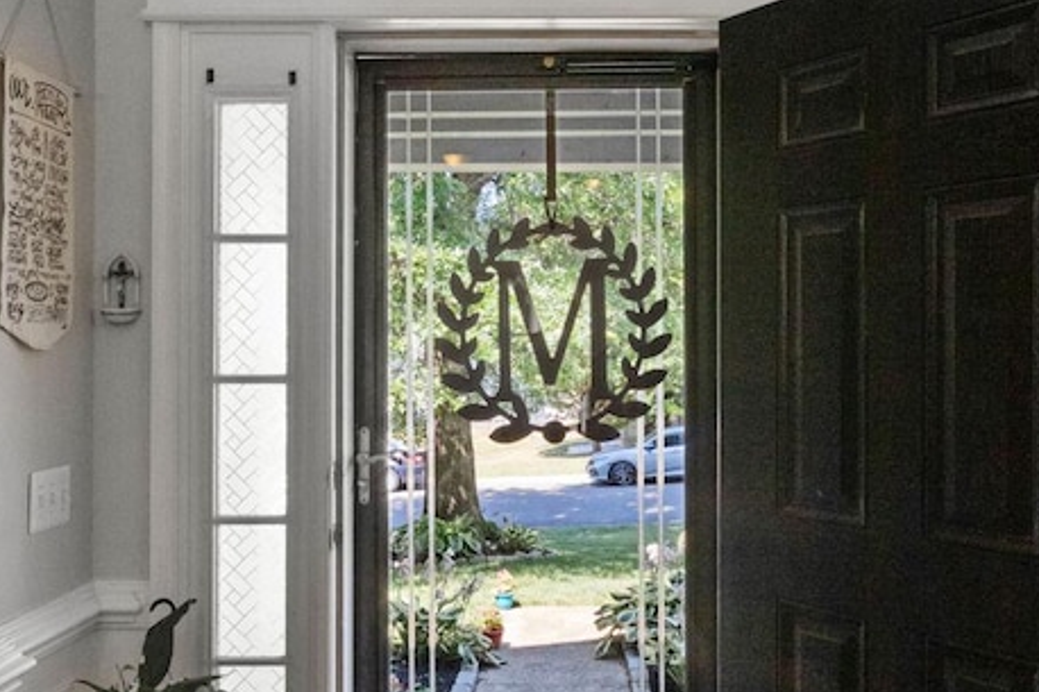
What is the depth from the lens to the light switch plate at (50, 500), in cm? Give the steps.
Edge pixels: (50, 467), (50, 531)
True size across the view ≈ 13.4 cm
Size in the image = 531 - 467 = 64 px
Focal length ≈ 1180 px
Distance = focal length × true size / size in the image = 1180 × 13.4 / 64 = 247.1 cm
